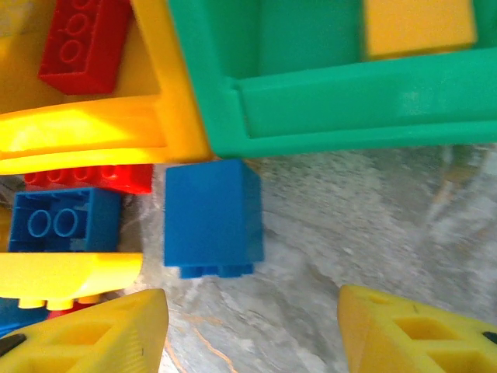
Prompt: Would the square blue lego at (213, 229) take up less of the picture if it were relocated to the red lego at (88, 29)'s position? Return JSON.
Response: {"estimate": "yes"}

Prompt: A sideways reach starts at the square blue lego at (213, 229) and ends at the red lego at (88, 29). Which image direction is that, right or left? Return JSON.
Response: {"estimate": "left"}

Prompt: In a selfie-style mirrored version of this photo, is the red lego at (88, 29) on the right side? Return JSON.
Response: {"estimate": "yes"}

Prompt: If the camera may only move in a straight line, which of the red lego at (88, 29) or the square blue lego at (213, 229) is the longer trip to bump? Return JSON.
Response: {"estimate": "the red lego"}

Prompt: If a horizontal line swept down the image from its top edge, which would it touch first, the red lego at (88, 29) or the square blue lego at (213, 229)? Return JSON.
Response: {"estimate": "the red lego"}

